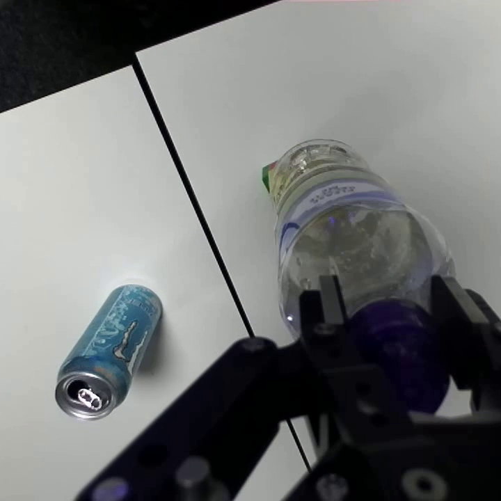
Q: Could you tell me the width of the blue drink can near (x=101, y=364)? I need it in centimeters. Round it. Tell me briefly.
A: The real width of the blue drink can near (x=101, y=364) is roughly 6 centimeters.
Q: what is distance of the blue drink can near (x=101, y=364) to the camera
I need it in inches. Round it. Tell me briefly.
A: Looking through the camera, the blue drink can near (x=101, y=364) is about 17 inches away.
